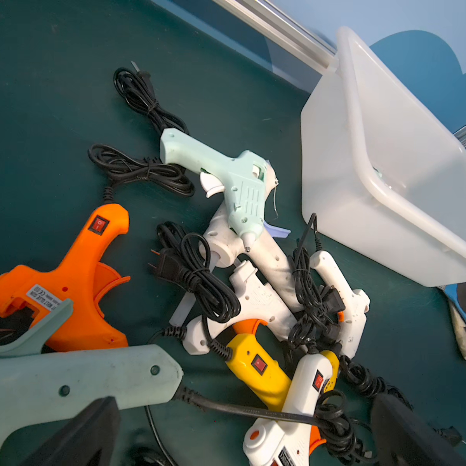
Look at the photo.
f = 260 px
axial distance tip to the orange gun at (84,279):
91 mm
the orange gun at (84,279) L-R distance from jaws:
116 mm left
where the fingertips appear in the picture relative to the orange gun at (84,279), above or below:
below
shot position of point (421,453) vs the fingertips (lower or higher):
lower
